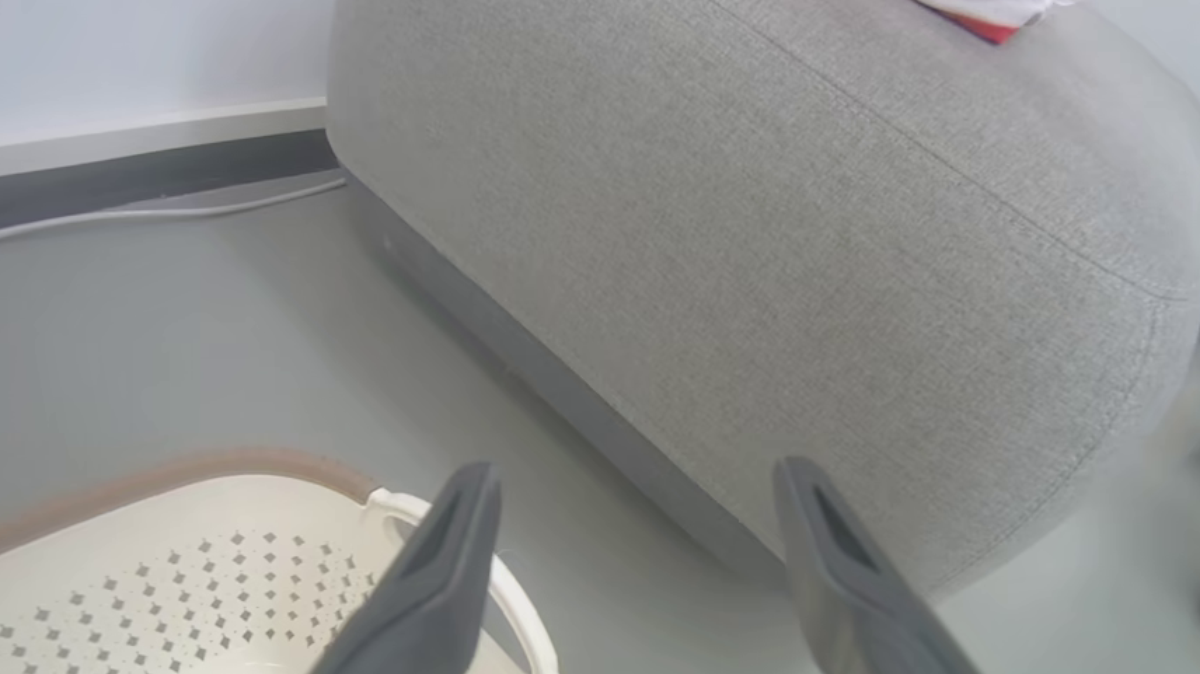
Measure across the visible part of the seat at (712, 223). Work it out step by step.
True size ≈ 55.0 cm
Edge pixels: (329, 111), (1189, 362)
Size in pixels = √((1189 - 329)² + (362 - 111)²) = 896 px
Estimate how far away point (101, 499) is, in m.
0.253
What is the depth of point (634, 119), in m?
0.352
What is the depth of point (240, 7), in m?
0.535
